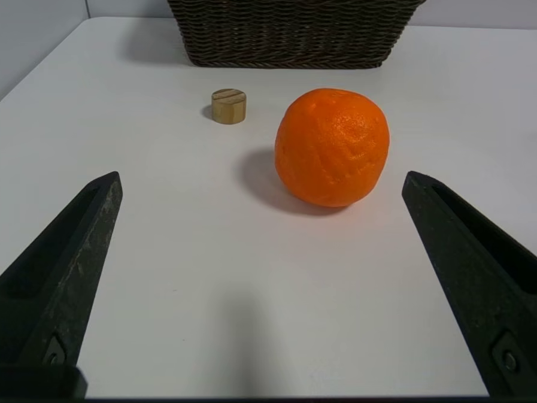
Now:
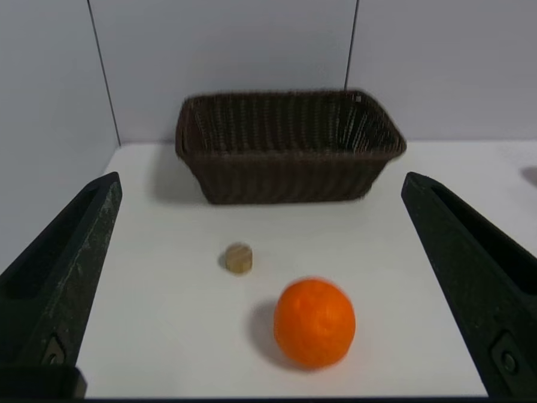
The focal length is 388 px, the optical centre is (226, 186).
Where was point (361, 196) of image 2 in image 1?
[378, 62]
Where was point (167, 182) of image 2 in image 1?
[143, 46]
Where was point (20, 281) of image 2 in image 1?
on the gripper
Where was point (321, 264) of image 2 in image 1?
hidden
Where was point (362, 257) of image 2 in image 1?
hidden
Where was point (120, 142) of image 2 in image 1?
[90, 14]
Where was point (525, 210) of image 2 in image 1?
out of view
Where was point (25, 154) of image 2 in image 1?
out of view
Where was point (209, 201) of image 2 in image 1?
[192, 60]
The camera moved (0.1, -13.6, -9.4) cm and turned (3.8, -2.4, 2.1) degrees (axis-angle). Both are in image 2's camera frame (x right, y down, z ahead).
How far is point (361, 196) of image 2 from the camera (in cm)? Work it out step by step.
In image 1: (378, 62)
Lens distortion: small
With the camera's turn undone = (378, 62) rotated by (-3.8, 2.4, -2.1) degrees = (390, 82)
Parallax in y = 82 - 196 = -114 px
Pixels from centre = 82 - 186 = -104 px
Depth = (focal length * move down - pixels from centre * move ahead) / parallax = (388 * (-13.6) - (-104) * (-9.4)) / (-114) = (-5276.8 - 977.6) / (-114) = -6254.4 / (-114) = 54.9 cm
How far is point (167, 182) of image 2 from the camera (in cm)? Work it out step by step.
In image 1: (143, 46)
Lens distortion: small
With the camera's turn undone = (143, 46) rotated by (-3.8, 2.4, -2.1) degrees = (157, 78)
Parallax in y = 78 - 182 = -104 px
Pixels from centre = 78 - 186 = -108 px
Depth = (focal length * move down - pixels from centre * move ahead) / parallax = (388 * (-13.6) - (-108) * (-9.4)) / (-104) = (-5276.8 - 1015.2) / (-104) = -6292 / (-104) = 60.5 cm
